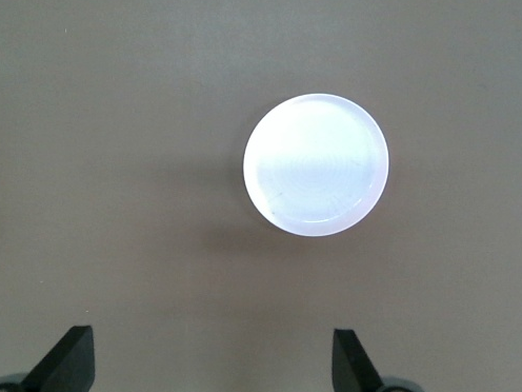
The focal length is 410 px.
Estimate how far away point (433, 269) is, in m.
0.559
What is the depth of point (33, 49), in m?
0.512
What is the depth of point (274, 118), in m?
0.511
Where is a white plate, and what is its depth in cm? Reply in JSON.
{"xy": [317, 152], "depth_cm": 52.3}
